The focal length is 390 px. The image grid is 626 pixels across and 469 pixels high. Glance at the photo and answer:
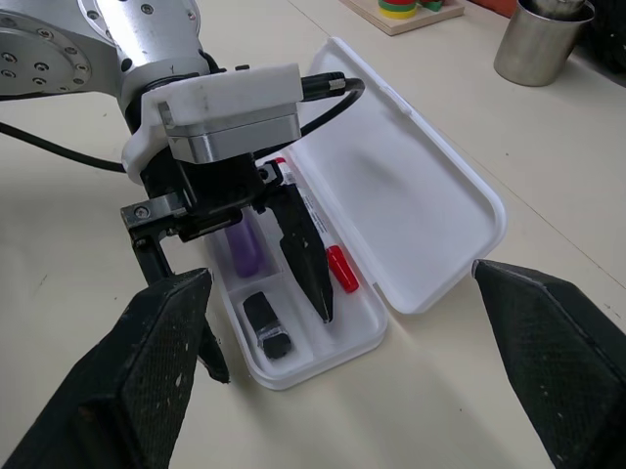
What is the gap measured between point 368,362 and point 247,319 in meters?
0.077

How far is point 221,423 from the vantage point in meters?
0.210

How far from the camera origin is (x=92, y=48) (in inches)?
7.27

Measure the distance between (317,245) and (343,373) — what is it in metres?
0.079

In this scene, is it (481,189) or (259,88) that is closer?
(259,88)

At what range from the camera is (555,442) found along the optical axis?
7.0 centimetres

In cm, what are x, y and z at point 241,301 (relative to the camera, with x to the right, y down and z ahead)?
(-4.4, 4.2, 25.0)

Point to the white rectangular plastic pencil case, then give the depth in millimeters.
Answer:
(430,211), 224 millimeters

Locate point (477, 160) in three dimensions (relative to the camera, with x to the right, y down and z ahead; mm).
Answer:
(155, -70, 351)

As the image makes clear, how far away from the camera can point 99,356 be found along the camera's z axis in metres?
0.061

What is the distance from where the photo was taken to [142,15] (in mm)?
183

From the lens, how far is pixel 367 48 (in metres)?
0.472

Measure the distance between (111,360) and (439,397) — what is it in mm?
205

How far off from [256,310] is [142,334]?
175 millimetres

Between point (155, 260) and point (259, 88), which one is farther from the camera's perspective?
point (155, 260)

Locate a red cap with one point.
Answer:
[329,255]

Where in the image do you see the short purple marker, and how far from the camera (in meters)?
(244,247), 0.252 meters

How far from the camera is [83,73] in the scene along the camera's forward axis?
0.198 meters

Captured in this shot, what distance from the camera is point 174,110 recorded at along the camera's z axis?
120 millimetres

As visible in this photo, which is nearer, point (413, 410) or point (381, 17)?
point (413, 410)
